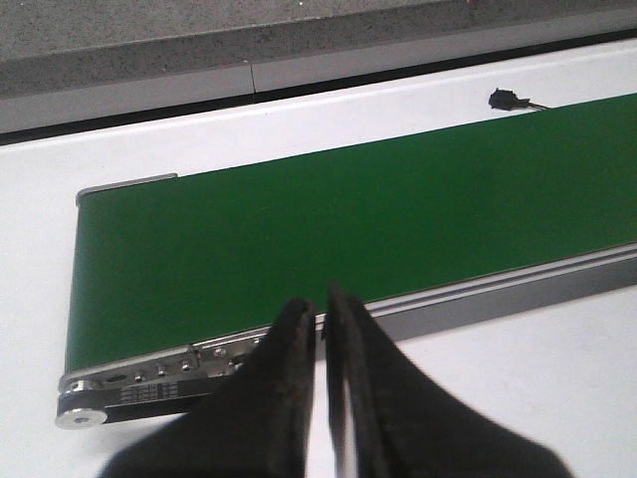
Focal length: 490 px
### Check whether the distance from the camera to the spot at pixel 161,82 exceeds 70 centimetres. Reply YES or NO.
NO.

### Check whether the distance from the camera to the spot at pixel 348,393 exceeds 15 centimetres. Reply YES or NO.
NO.

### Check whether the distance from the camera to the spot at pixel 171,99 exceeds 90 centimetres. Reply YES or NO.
NO.

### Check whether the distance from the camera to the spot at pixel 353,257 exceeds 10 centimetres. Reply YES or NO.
YES.

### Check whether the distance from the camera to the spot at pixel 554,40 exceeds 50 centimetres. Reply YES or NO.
YES.

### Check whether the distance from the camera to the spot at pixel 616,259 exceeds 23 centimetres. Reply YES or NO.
YES.

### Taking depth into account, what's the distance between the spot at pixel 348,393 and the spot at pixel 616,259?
About 34.5 centimetres.

